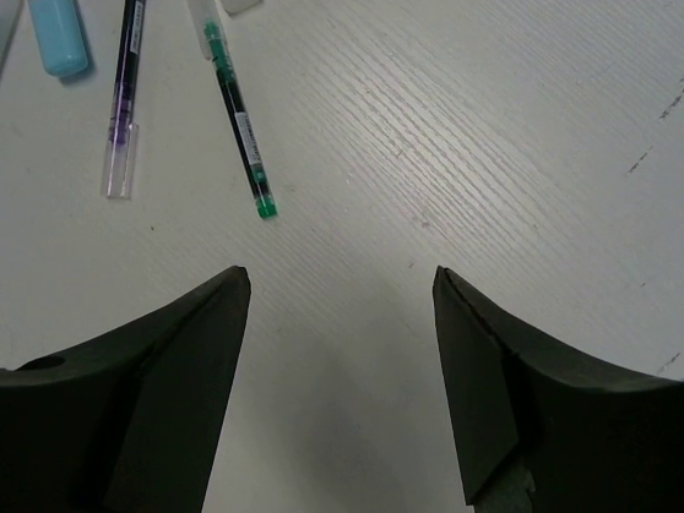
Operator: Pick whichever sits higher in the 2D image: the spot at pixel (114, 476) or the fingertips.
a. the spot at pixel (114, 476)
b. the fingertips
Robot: b
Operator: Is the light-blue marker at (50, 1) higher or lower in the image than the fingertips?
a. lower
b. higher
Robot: b
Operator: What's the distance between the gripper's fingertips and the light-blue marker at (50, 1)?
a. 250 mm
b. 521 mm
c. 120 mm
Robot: a
